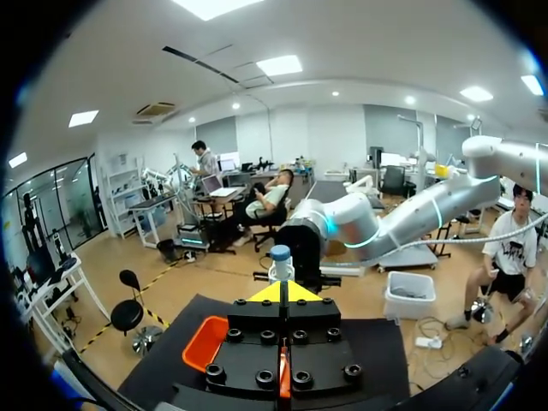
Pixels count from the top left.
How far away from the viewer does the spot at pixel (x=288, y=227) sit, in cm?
Approx. 25.9 centimeters.
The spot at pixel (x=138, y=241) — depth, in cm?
Approx. 276.3 centimeters.
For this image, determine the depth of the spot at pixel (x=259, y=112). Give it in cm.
Approx. 461.8 centimeters.
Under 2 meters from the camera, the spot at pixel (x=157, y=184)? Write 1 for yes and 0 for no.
0
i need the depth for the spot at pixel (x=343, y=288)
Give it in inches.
Approx. 61.1 inches.
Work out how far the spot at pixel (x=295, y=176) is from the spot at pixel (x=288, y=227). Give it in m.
Approx. 3.404 meters.
